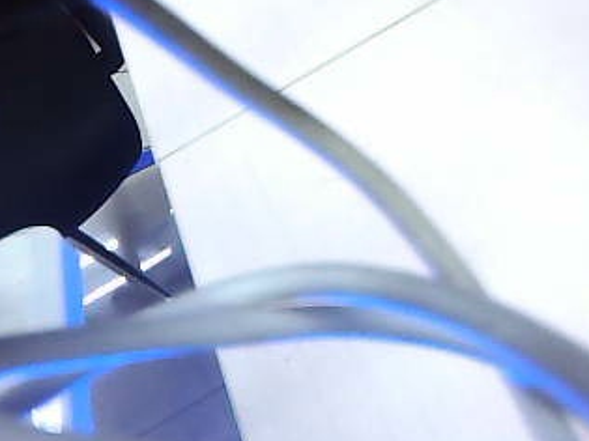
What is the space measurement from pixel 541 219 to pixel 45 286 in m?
0.271

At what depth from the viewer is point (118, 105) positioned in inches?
50.26

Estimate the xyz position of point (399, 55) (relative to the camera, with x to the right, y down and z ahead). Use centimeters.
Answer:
(5.7, -9.1, 45.8)

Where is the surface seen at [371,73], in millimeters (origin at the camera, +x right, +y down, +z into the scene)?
(42, -80, 458)

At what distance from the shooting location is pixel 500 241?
357mm

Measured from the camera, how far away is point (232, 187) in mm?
449

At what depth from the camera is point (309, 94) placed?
47.1 cm

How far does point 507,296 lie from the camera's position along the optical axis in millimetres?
339

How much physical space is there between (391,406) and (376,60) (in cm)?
20.6

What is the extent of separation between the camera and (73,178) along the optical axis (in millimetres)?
1229

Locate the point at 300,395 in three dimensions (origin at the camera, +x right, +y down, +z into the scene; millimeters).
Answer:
(2, 71, 353)

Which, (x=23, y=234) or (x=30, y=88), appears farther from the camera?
(x=30, y=88)

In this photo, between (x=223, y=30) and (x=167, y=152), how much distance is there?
0.340ft

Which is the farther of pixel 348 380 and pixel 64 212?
pixel 64 212

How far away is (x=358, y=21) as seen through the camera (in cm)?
49.3

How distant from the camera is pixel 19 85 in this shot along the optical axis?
1.251 m

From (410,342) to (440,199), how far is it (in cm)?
7.5

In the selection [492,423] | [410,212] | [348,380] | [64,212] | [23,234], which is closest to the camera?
[492,423]

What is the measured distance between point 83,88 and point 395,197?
3.152 feet

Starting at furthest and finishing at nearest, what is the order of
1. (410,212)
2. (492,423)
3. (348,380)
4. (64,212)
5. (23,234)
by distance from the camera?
(64,212) > (23,234) > (410,212) > (348,380) > (492,423)

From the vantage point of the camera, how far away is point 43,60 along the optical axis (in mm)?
1270

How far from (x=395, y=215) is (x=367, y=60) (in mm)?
116

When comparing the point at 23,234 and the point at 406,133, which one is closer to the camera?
the point at 406,133
